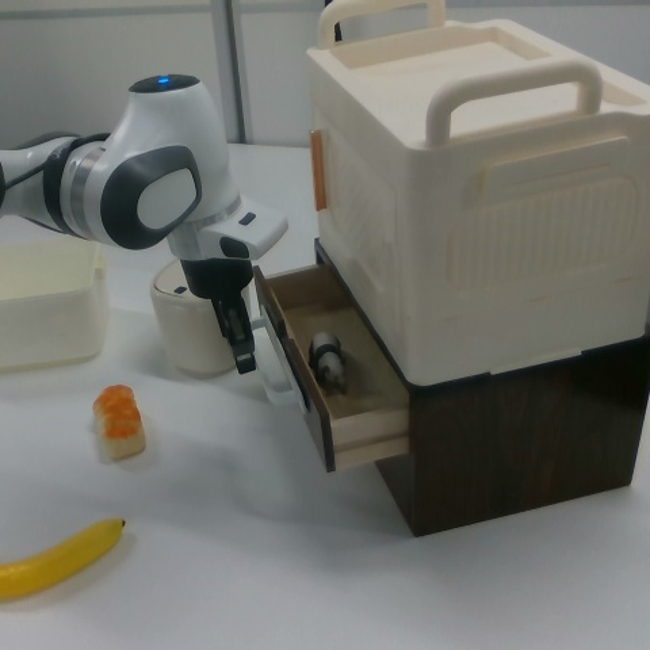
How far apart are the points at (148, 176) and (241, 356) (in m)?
0.29
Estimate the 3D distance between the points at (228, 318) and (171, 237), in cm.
11.0
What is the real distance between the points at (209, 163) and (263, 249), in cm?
9.9
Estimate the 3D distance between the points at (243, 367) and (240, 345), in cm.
7.3
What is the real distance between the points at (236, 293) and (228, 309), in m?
0.02
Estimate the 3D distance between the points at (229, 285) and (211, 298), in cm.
2.5
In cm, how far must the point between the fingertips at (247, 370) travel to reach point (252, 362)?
1.7
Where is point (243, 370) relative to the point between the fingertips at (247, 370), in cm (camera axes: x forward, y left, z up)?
-1.8, 0.5, 0.1
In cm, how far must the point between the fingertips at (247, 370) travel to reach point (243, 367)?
2.1
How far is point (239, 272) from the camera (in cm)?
86.8
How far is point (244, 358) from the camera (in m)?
0.95
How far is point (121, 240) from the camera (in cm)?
74.7
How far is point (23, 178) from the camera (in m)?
0.78
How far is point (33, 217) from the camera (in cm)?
81.0
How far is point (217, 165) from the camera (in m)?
0.80
